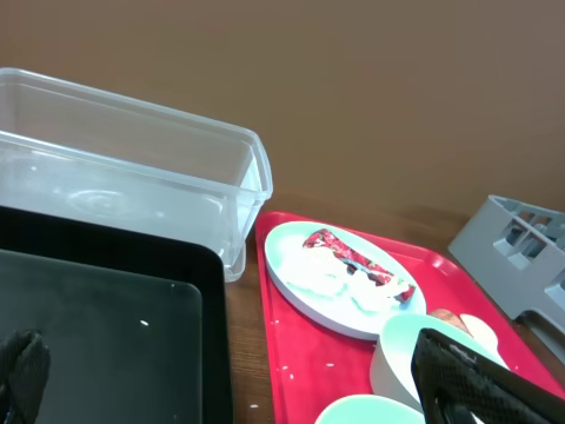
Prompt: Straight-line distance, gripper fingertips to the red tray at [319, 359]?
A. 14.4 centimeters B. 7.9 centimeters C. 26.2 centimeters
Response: C. 26.2 centimeters

